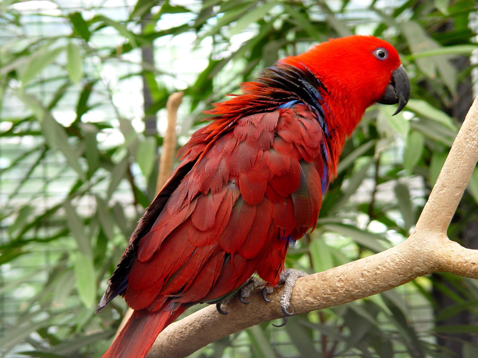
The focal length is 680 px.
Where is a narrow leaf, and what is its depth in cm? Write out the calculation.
Location: (85, 278)
Edges: (80, 252), (89, 307)
Span in pixels = √((89 - 80)² + (307 - 252)²) = 56 px
Real span ≈ 6.3 cm
Distance = focal length × real span / span in pixels = 680 × 6.3 / 56 = 76.5 cm
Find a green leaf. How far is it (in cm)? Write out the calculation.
Location: (53, 131)
Edges: (18, 90), (85, 180)
Span in pixels = √((85 - 18)² + (180 - 90)²) = 112 px
Real span ≈ 13.4 cm
Distance = focal length × real span / span in pixels = 680 × 13.4 / 112 = 81.4 cm
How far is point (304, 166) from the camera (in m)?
0.616
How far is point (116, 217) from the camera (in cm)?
86.9
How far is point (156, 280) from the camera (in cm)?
58.7
